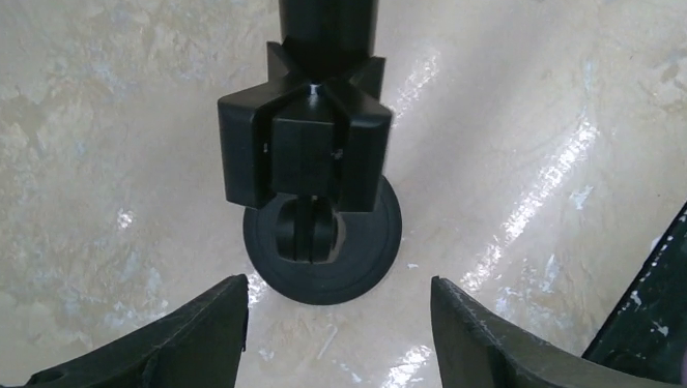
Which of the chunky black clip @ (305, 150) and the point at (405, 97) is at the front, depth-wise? The chunky black clip @ (305, 150)
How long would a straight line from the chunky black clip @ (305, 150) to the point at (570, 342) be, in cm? 30.1 cm
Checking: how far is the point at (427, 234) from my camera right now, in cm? 31.9 cm
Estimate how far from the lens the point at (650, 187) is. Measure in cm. 32.4 cm
